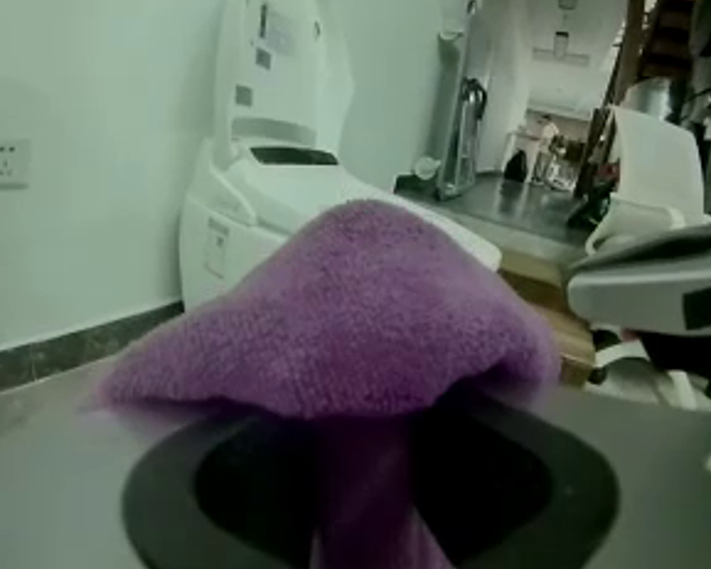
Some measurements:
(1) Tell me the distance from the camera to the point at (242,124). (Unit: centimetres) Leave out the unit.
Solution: 64.8
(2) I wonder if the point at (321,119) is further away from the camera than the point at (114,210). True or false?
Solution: True.
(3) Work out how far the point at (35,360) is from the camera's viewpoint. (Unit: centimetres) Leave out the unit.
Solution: 61.9
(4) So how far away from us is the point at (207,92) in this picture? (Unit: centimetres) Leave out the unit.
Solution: 69.7
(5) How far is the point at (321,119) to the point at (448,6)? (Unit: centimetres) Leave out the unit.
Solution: 142.7
